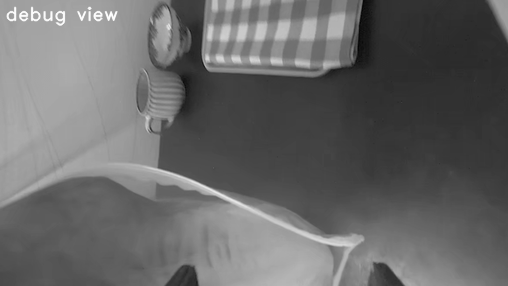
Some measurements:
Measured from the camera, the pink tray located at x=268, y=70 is 429 millimetres away.
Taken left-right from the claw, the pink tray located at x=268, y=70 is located 14 millimetres left.
